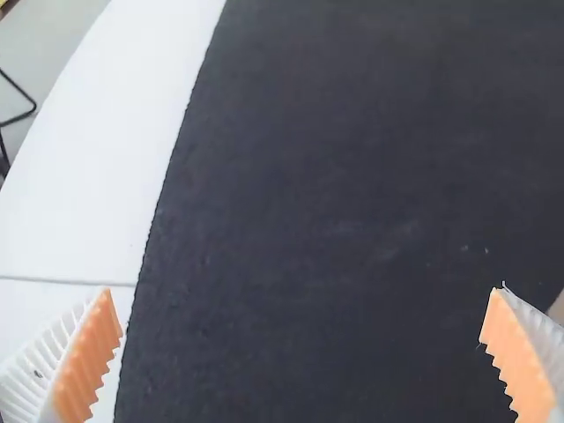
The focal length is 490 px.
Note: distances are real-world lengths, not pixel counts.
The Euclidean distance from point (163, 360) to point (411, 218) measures twenty-five centimetres.
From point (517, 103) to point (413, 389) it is thirty-six centimetres.
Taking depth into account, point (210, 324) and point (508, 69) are forty-seven centimetres apart.
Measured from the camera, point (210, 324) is thirty-eight centimetres away.
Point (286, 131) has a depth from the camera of fifty centimetres.
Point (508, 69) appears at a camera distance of fifty-five centimetres.
